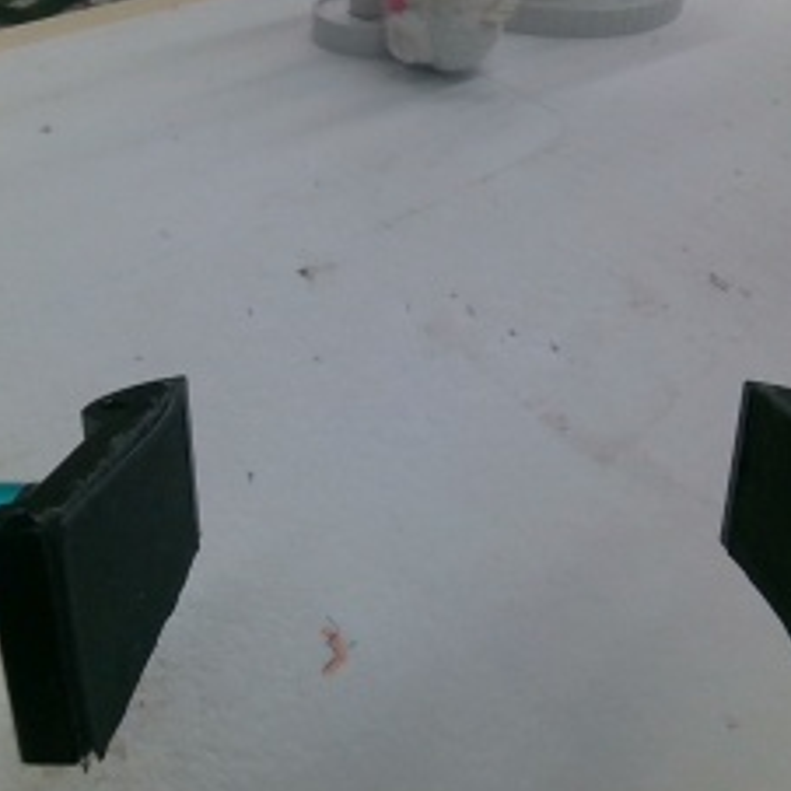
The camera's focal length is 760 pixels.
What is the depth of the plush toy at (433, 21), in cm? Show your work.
Physical size: about 5.6 cm
Edge pixels: (386, 21), (505, 21)
Size in pixels = 505 - 386 = 119 px
Distance from the camera = focal length * physical size / size in pixels = 760 * 5.6 / 119 = 35.8 cm
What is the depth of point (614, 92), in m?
0.37
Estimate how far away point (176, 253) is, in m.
0.27
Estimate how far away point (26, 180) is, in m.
0.30
